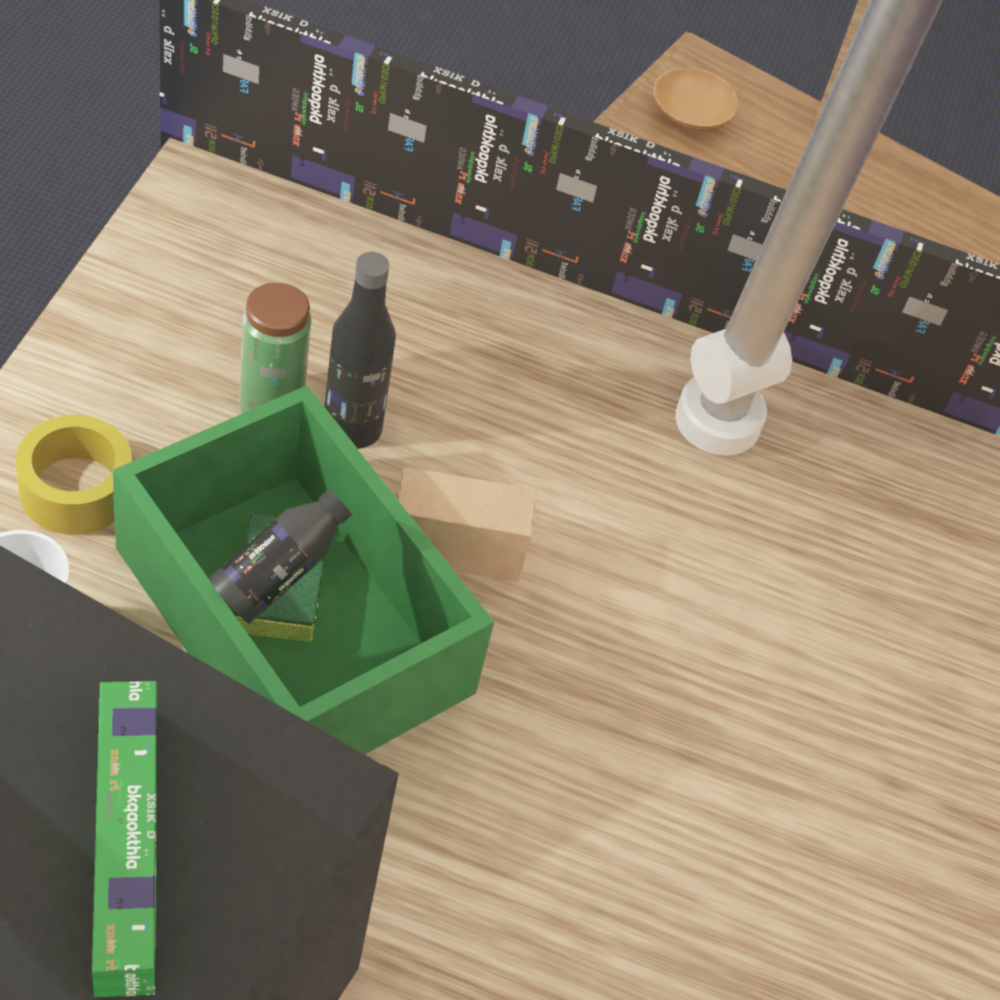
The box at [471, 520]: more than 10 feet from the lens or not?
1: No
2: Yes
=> 1
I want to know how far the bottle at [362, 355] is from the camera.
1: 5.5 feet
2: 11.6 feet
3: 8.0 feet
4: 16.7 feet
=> 1
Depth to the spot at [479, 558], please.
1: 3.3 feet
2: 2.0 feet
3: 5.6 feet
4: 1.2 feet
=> 3
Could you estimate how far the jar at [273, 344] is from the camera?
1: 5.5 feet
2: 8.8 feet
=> 1
